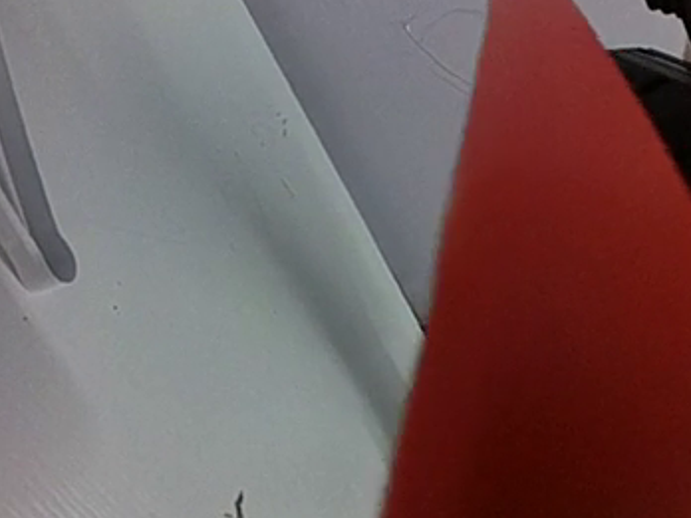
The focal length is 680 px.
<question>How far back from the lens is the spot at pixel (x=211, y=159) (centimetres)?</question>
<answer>45.4</answer>
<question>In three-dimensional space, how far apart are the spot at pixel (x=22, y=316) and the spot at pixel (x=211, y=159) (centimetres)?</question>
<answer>20.1</answer>
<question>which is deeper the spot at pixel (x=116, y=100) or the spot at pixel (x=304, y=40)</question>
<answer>spot at pixel (x=304, y=40)</answer>
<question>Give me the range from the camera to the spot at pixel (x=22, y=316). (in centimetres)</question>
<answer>28.6</answer>
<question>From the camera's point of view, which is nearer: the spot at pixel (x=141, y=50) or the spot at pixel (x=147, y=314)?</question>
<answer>spot at pixel (x=147, y=314)</answer>
